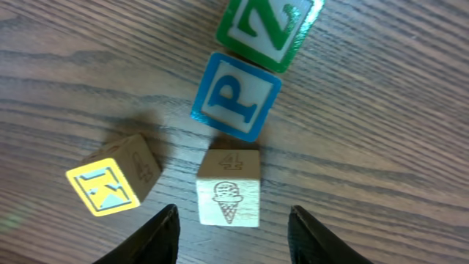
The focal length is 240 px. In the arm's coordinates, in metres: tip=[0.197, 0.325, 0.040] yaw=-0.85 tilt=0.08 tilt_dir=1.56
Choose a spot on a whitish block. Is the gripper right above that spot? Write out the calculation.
Whitish block: at (229, 175)
Where the gripper would land: (234, 190)
Offset right in the image ~ -0.003 m
Offset up in the image ~ 0.007 m
Image right, in the arm's axes = (cos(yaw), sin(yaw)) = (cos(-0.85), sin(-0.85)) = (0.660, -0.751)
Image up, in the arm's axes = (-sin(yaw), cos(yaw)) = (0.751, 0.660)
Move = offset right * image right + offset up * image up = -0.003 * (0.660, -0.751) + 0.007 * (0.751, 0.660) = (0.003, 0.007) m
Target = tip + move = (0.197, 0.325) + (0.003, 0.007) = (0.200, 0.332) m
Length of the move = sqrt(0.003**2 + 0.007**2) = 0.008 m
Lined up (within 0.02 m)? 0.008 < 0.02, so yes
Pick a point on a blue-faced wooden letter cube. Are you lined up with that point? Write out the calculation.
Blue-faced wooden letter cube: at (239, 88)
Where the gripper would land: (234, 190)
Offset right in the image ~ 0.001 m
Offset up in the image ~ 0.048 m
Image right, in the arm's axes = (cos(yaw), sin(yaw)) = (cos(-0.85), sin(-0.85)) = (0.660, -0.751)
Image up, in the arm's axes = (-sin(yaw), cos(yaw)) = (0.751, 0.660)
Move = offset right * image right + offset up * image up = 0.001 * (0.660, -0.751) + 0.048 * (0.751, 0.660) = (0.037, 0.031) m
Target = tip + move = (0.197, 0.325) + (0.037, 0.031) = (0.234, 0.356) m
Length of the move = sqrt(0.037**2 + 0.031**2) = 0.048 m
Lined up (within 0.02 m)? 0.048 >= 0.02, so no
